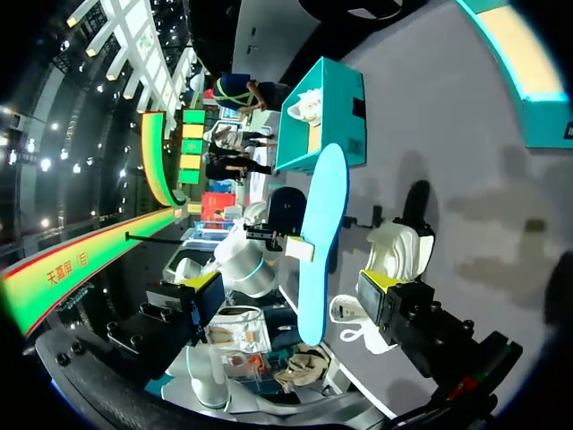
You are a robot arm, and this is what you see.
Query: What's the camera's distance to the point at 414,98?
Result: 29.6 centimetres.
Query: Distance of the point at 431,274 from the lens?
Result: 25.9 centimetres.
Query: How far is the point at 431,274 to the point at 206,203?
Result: 758.8 centimetres.
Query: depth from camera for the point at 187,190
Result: 661.1 centimetres.
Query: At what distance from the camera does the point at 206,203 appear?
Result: 694.7 centimetres.
